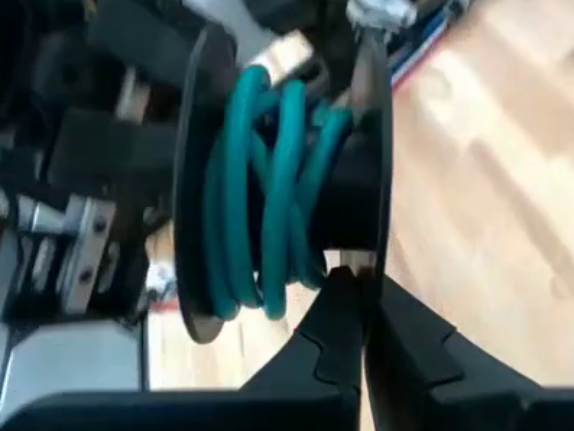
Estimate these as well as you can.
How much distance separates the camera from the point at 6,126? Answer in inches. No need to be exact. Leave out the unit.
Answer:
7
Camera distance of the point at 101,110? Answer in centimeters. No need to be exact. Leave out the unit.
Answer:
17
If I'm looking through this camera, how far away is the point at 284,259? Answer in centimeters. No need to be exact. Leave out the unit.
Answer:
11
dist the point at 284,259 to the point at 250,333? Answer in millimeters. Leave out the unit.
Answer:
373
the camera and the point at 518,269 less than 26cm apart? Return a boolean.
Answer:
false
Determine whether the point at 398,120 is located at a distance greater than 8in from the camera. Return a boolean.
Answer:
true
